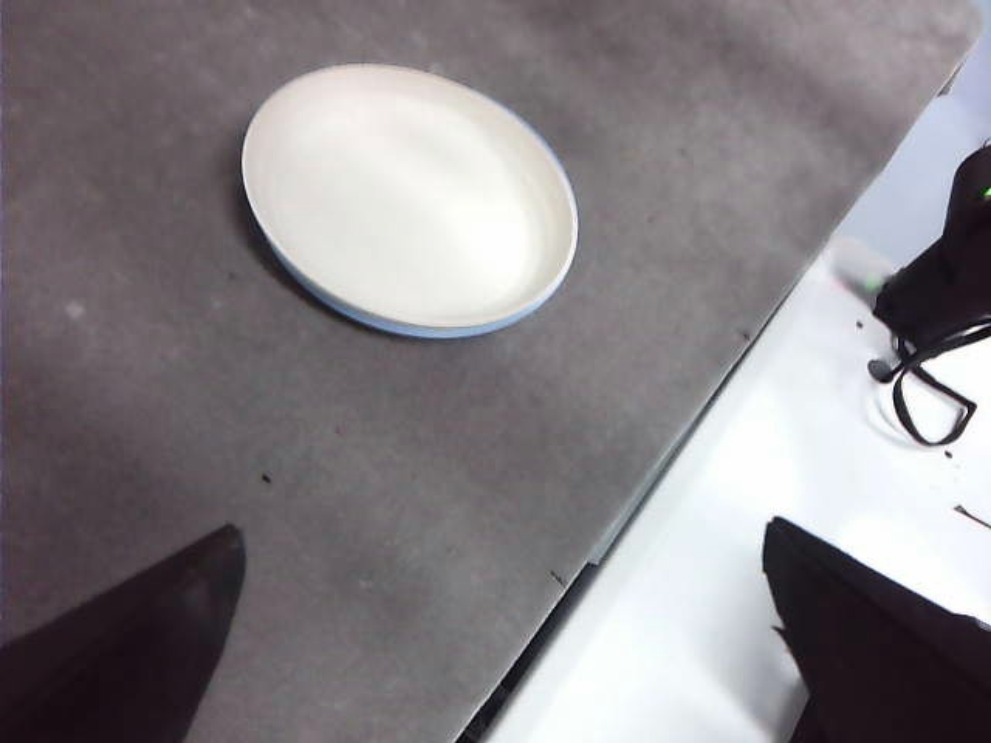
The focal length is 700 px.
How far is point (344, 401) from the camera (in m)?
0.385
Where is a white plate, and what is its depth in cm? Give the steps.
Position in the image: (404, 194)
Edge pixels: (251, 123), (563, 278)
Size in pixels = √((563 - 251)² + (278 - 123)²) = 348 px
True size ≈ 20.4 cm
Distance from the camera = focal length · true size / size in pixels = 700 · 20.4 / 348 = 41.0 cm
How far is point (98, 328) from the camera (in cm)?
36.8
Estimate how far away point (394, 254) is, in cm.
42.9
